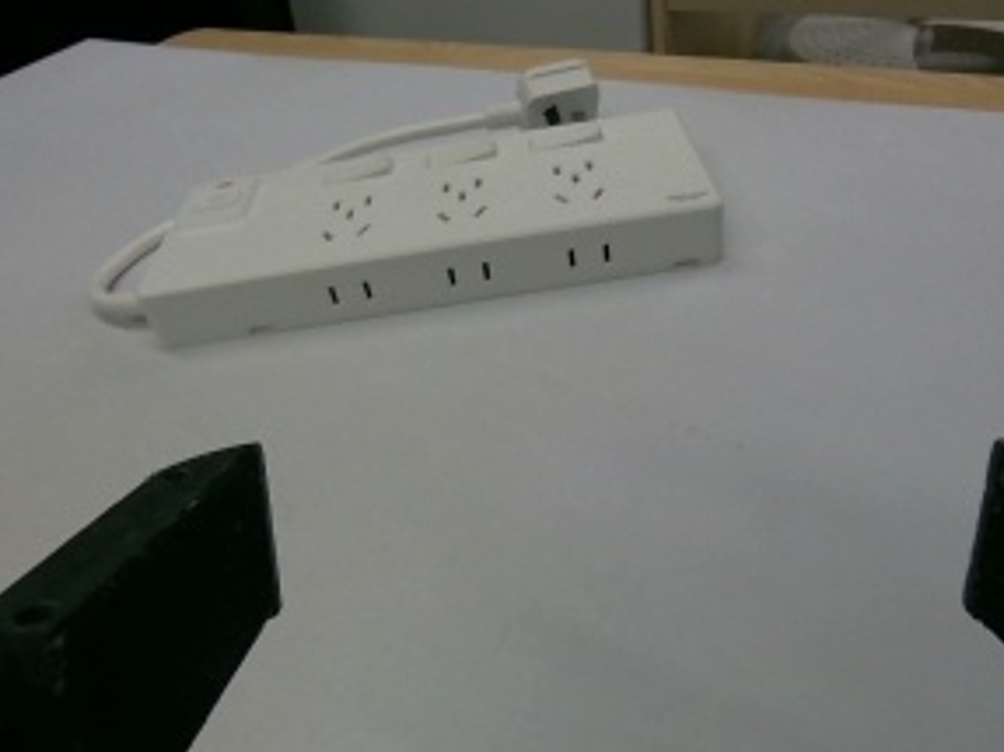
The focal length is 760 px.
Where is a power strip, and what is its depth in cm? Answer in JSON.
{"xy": [529, 211], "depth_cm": 27.5}
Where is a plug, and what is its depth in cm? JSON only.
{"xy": [554, 85], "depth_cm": 34.1}
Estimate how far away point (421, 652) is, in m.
0.18
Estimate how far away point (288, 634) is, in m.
0.19
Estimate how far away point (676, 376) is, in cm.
23.9
